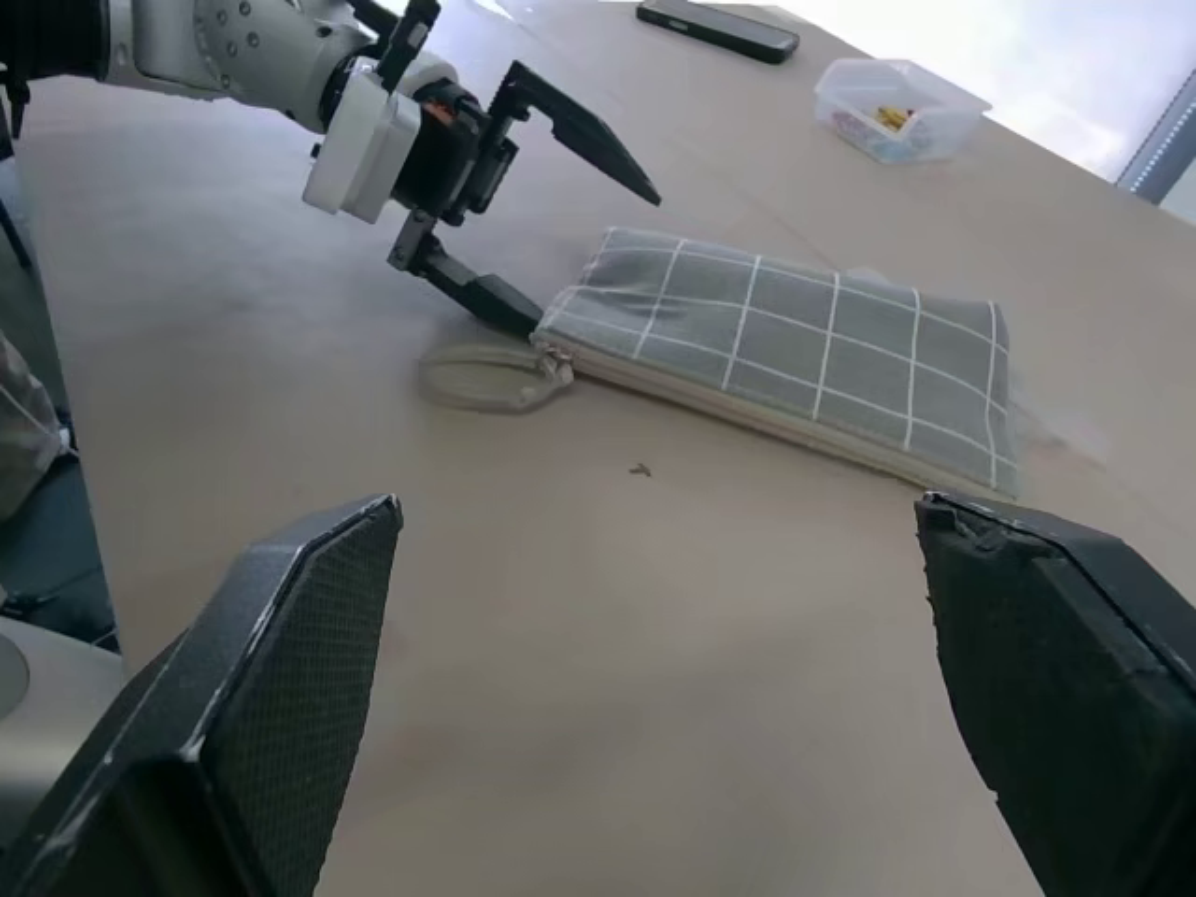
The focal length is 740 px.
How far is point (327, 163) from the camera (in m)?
0.280
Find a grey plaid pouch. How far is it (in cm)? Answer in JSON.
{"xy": [879, 374], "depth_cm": 33.0}
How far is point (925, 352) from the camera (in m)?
0.343
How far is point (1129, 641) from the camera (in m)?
0.062
